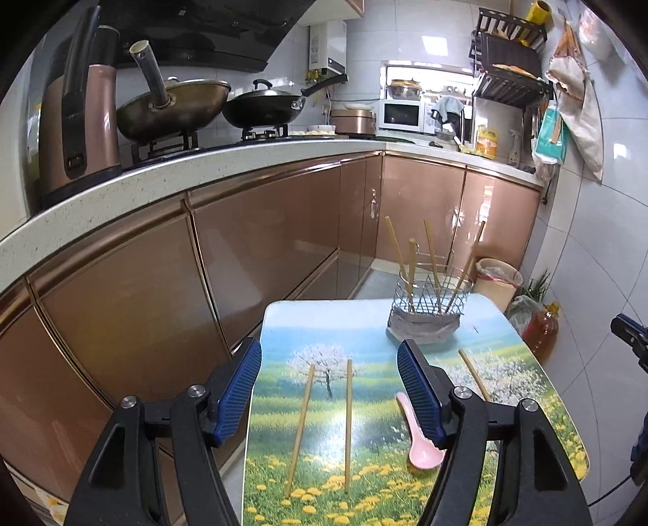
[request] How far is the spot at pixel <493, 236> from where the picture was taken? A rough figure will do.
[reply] 113 cm.
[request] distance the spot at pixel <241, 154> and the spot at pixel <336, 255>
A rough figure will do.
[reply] 58 cm.
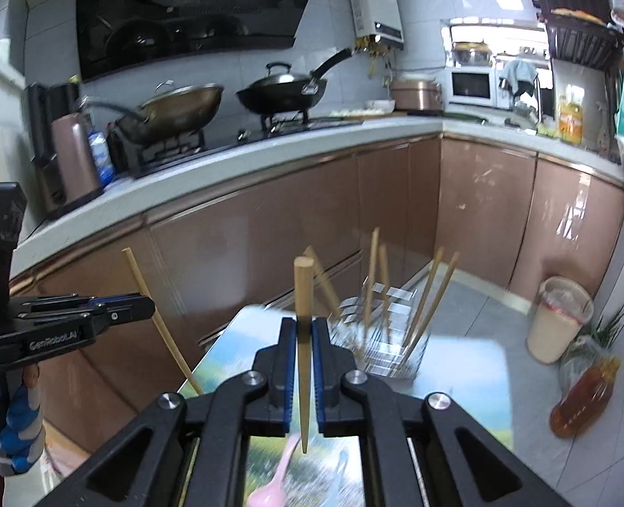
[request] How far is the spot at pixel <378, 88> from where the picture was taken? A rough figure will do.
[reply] 143 cm.
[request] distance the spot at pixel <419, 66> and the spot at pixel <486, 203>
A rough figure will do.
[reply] 104 cm.
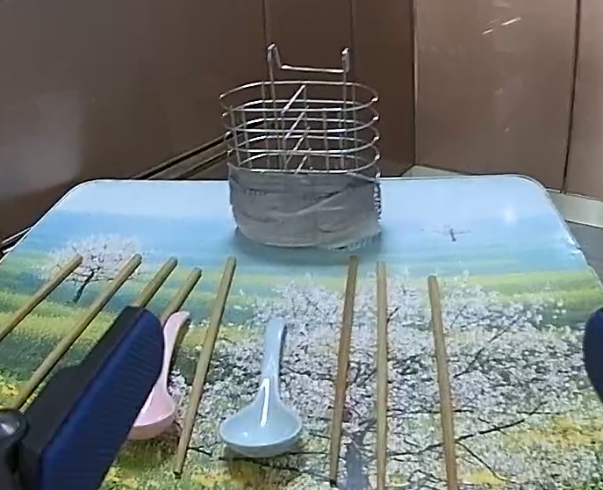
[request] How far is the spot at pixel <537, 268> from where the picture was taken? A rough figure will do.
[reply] 45 cm.
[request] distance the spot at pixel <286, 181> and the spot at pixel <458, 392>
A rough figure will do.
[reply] 24 cm.
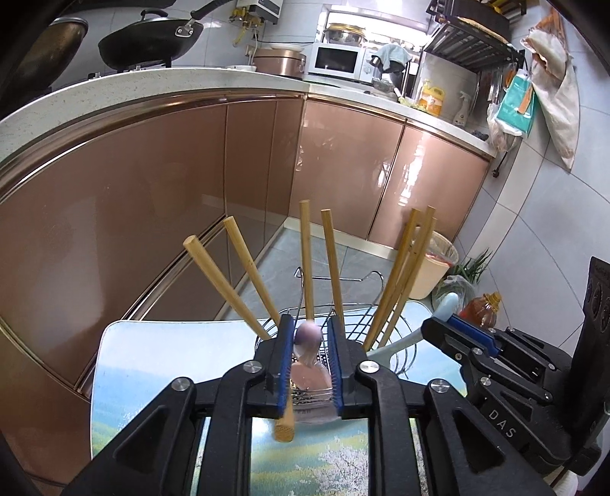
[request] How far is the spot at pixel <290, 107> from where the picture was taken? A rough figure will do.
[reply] 75 cm.
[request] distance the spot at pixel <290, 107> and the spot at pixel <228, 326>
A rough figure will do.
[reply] 80 cm.
